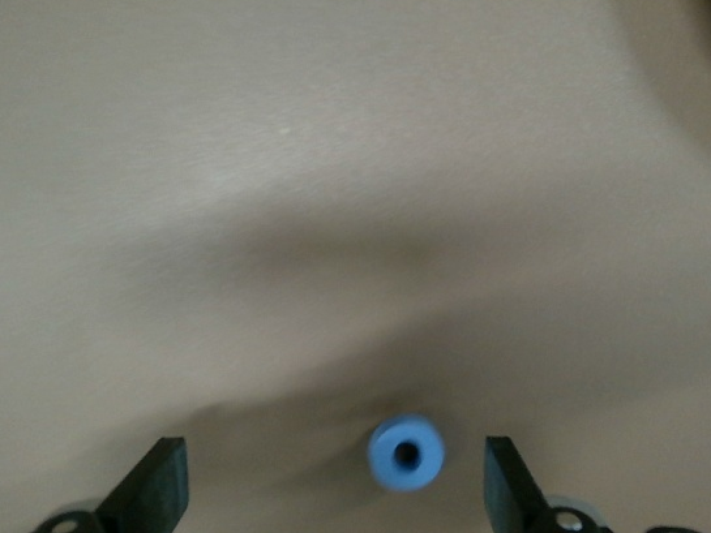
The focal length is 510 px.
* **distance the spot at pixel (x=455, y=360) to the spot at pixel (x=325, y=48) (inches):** 5
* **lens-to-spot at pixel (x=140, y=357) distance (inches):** 7
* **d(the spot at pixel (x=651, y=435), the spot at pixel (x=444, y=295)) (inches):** 4
